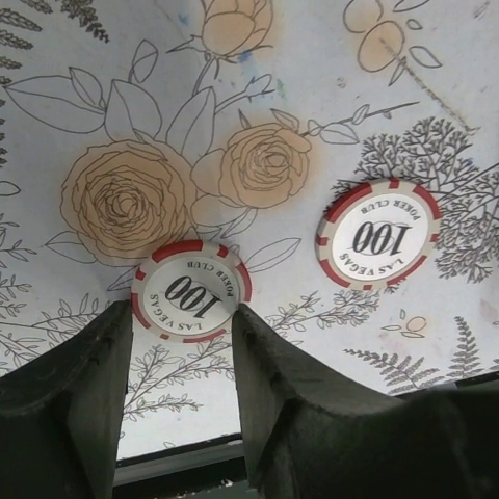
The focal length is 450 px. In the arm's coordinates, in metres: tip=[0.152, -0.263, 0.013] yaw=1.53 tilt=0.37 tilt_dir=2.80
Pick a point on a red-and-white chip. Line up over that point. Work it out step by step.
Red-and-white chip: pixel (191, 285)
Going straight down, the gripper lands at: (179, 307)
Gap right in the picture ~ 0.004 m
Gap up in the picture ~ 0.009 m
Picture right, in the arm's axes = (cos(yaw), sin(yaw)) = (cos(1.53), sin(1.53)) = (0.041, 0.999)
Picture up, in the arm's axes = (-sin(yaw), cos(yaw)) = (-0.999, 0.041)
Move = gap right * picture right + gap up * picture up = 0.004 * (0.041, 0.999) + 0.009 * (-0.999, 0.041) = (-0.009, 0.004) m
New position = tip + move = (0.152, -0.263) + (-0.009, 0.004) = (0.143, -0.259) m
Length of the move = sqrt((-0.009)**2 + 0.004**2) = 0.010 m
Lined up before the move (within 0.02 m)? 0.010 < 0.02, so yes
